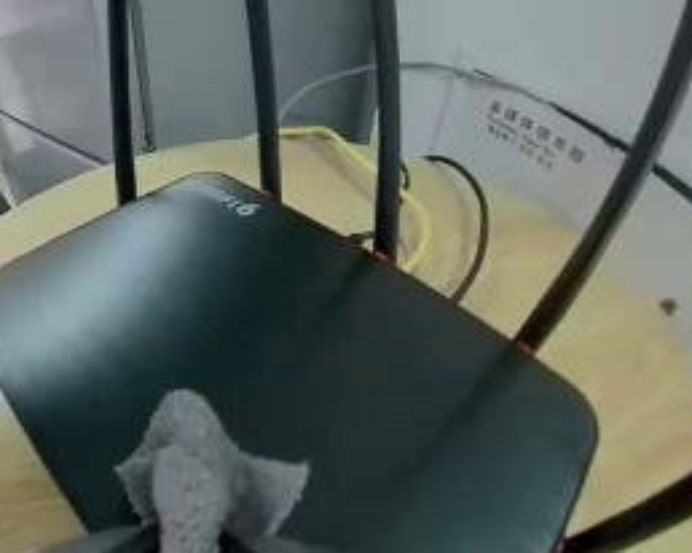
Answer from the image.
Prompt: Camera-to-pixel <468, 138> range, in meters?
Response: 0.456

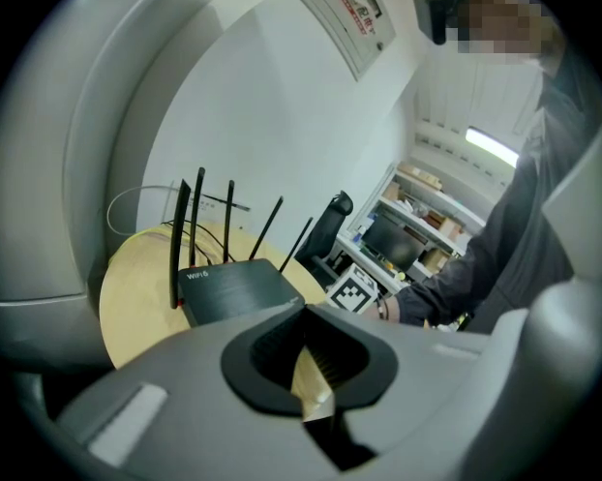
Prompt: Camera-to-router at <233, 286> range, in meters?
Response: 0.264

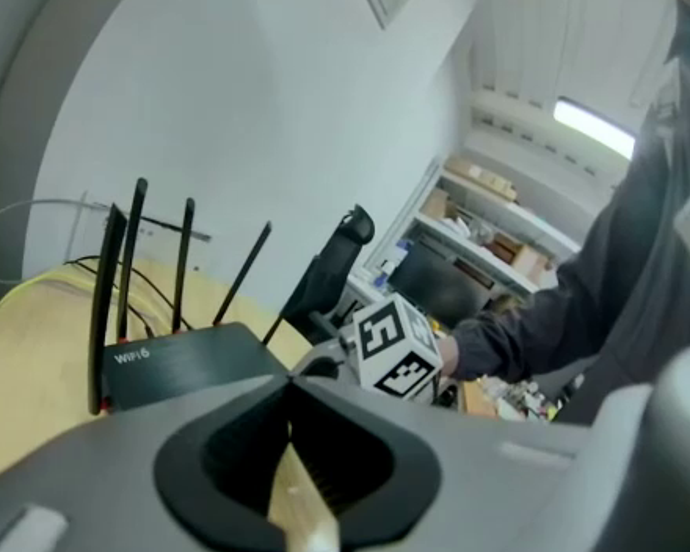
Prompt: Camera-to-pixel <93, 108> range, in meters?
Response: 0.189

